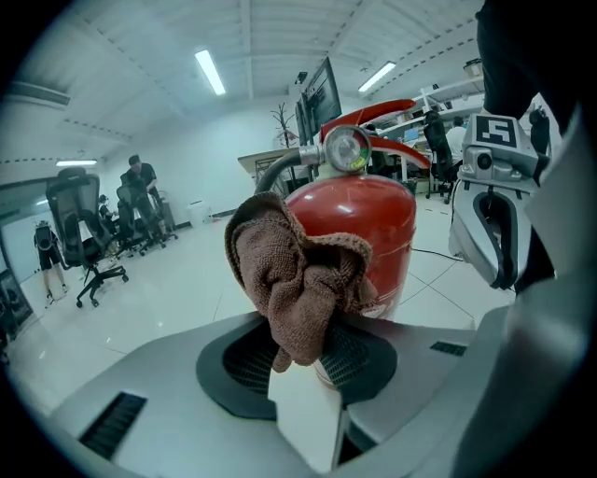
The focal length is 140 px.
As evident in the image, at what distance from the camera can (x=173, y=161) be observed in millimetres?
2544

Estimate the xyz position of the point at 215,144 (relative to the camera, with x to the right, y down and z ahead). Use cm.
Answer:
(-184.4, -208.0, 269.4)

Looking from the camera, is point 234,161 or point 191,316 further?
point 234,161

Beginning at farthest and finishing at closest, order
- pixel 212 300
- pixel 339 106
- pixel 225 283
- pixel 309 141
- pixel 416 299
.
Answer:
pixel 309 141, pixel 339 106, pixel 225 283, pixel 212 300, pixel 416 299

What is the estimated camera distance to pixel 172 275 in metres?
0.810

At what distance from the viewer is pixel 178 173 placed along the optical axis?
2.661m

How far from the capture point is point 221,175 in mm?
2957

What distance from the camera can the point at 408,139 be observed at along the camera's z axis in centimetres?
179.7

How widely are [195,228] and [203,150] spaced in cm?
183.6

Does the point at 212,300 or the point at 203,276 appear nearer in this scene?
the point at 212,300

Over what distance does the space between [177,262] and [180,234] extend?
1691 millimetres

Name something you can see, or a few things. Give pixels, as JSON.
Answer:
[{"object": "bunched brown cloth", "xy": [298, 281]}]

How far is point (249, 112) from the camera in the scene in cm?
264.3

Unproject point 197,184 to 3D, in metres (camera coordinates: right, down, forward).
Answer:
(-2.315, -1.174, 2.871)

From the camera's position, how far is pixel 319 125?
1.353 meters

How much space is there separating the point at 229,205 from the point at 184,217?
48.16 inches

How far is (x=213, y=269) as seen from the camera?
0.830m

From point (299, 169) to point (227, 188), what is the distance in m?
1.802
